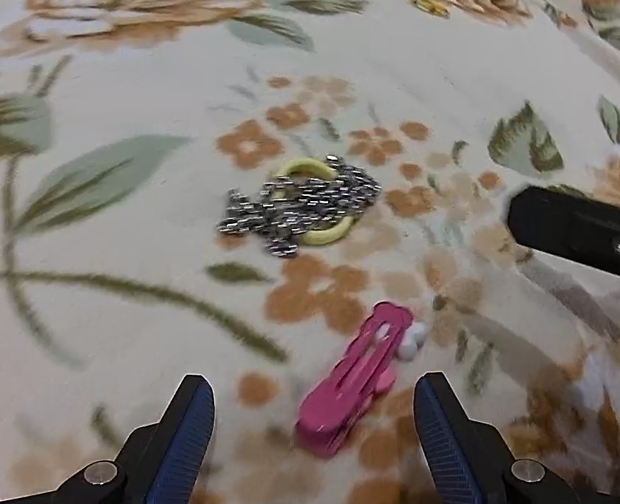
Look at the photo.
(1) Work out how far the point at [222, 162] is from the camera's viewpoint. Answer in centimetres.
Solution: 18.7 centimetres
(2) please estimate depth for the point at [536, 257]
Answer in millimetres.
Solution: 190 millimetres
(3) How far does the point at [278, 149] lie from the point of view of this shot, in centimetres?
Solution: 19.6 centimetres
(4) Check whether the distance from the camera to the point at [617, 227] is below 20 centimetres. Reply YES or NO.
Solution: YES
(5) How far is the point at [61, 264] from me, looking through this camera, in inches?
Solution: 5.9 inches
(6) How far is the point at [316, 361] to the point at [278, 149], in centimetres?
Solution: 9.5 centimetres
